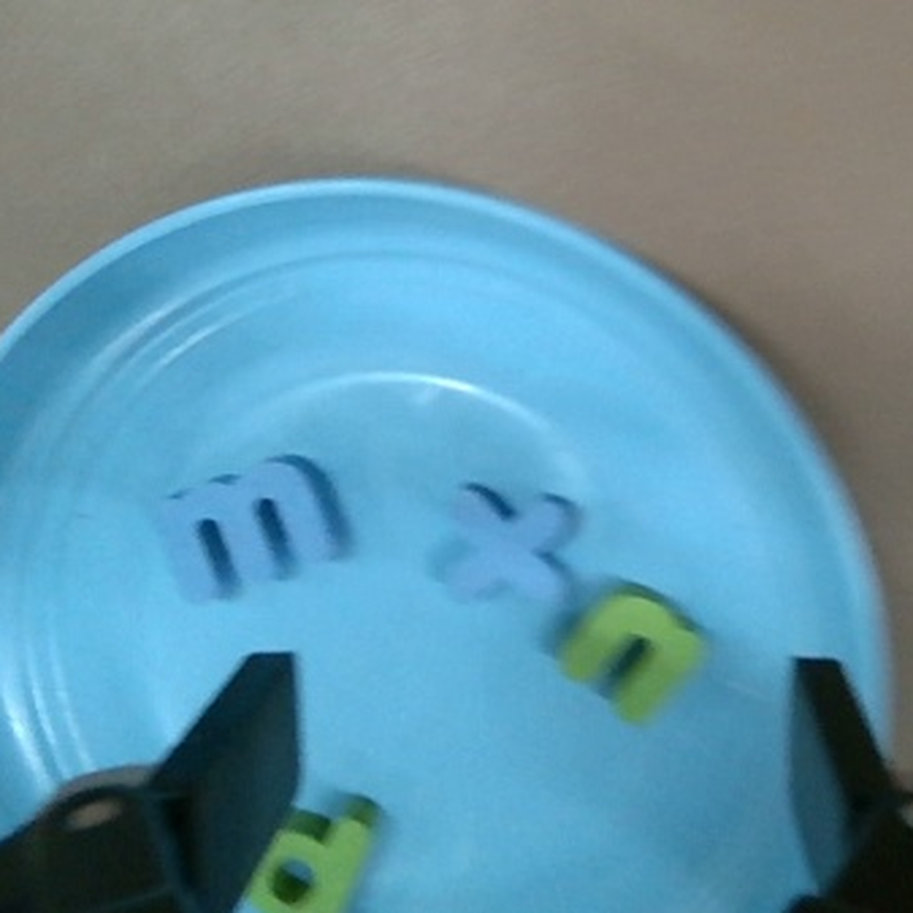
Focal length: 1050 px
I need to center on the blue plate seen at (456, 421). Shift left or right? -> left
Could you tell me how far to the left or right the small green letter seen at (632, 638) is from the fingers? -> 16 mm right
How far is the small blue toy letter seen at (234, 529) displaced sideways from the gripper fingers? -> 68 mm left
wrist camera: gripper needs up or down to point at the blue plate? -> up
